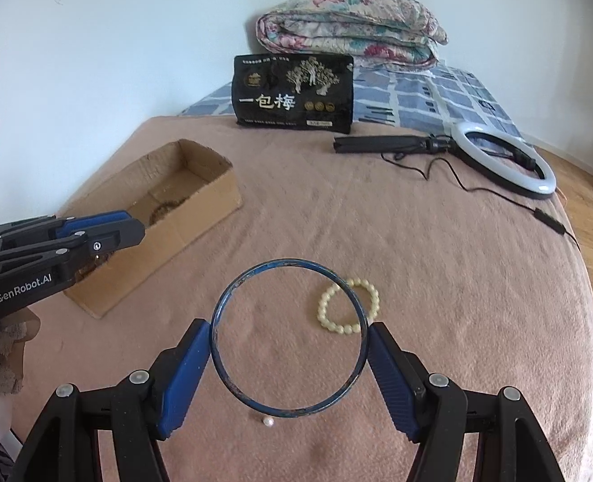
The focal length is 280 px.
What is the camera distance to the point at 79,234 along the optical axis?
0.12 metres

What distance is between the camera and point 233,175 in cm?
32.5

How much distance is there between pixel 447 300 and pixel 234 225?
0.27m

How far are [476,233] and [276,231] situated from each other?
263 millimetres

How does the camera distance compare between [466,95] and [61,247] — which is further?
[466,95]

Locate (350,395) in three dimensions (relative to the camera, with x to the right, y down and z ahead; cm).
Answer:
(4.6, 12.8, 20.1)

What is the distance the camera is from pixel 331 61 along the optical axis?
1.374ft

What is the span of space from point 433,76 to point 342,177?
900 millimetres

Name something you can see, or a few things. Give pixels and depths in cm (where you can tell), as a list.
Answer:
- loose pearl (268,422): 18.6 cm
- thin dark-blue bangle (289,261)

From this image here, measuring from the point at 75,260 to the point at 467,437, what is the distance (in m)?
0.32

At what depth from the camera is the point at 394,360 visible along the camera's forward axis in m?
0.09

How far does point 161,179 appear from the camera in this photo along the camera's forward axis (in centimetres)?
41.2

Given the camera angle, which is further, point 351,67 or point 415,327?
point 351,67

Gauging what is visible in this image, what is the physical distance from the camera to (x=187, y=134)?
21.32 inches

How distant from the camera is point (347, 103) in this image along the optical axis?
44.5cm

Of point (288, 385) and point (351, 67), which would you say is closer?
point (288, 385)

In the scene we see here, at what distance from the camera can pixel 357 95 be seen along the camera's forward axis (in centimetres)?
68.7

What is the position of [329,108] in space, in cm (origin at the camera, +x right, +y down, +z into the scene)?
(6.1, -24.1, 45.8)
